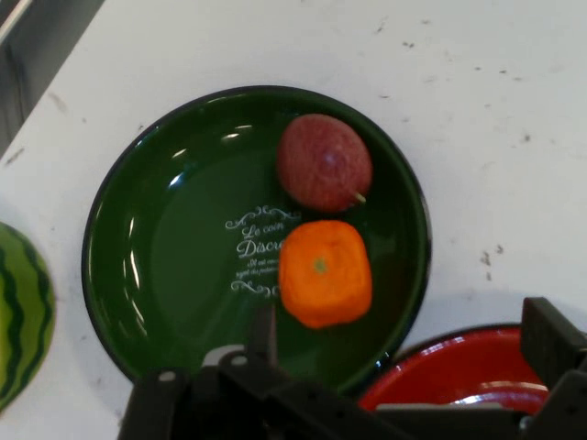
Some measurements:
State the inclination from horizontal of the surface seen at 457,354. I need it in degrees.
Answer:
52
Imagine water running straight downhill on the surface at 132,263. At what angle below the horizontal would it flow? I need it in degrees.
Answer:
29
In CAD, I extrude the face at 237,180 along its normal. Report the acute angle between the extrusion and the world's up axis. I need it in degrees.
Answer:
2
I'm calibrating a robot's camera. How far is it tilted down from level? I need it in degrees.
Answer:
68
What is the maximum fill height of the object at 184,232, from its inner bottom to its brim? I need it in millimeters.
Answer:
30
